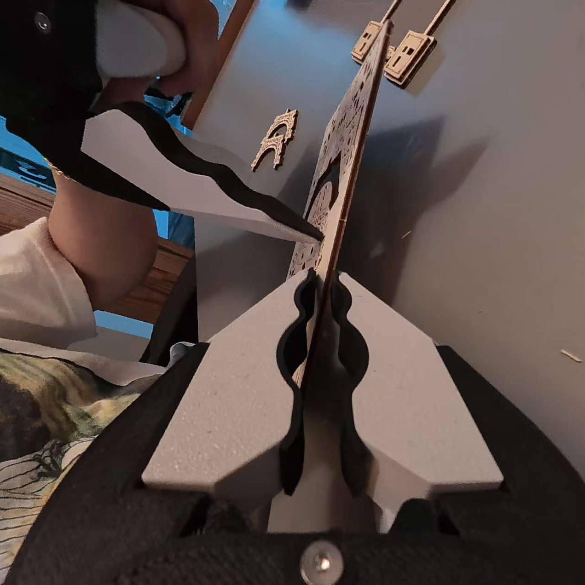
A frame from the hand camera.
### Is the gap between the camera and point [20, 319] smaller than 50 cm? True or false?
true

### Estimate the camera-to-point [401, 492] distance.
approximately 6.4 cm

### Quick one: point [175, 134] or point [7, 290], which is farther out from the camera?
point [7, 290]

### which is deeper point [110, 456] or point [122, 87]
point [122, 87]

